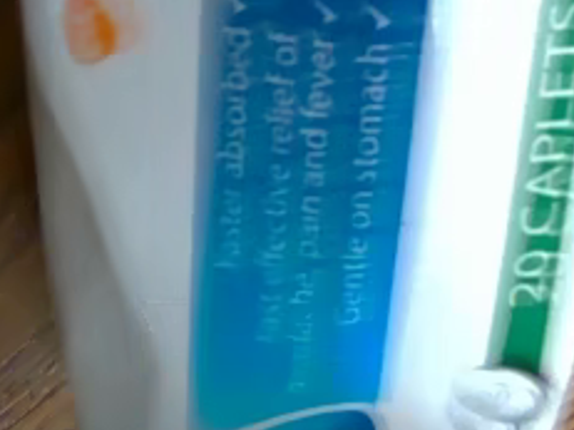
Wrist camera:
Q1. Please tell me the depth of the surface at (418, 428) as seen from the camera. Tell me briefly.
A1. The surface at (418, 428) sits about 6.5 cm away.

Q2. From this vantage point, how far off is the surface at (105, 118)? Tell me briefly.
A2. 5.9 cm, roughly.

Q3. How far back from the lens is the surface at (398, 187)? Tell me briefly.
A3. Around 5.8 cm.

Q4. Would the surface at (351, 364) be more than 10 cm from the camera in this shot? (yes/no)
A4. no

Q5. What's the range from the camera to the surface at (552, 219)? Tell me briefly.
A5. Maybe 6.0 cm.

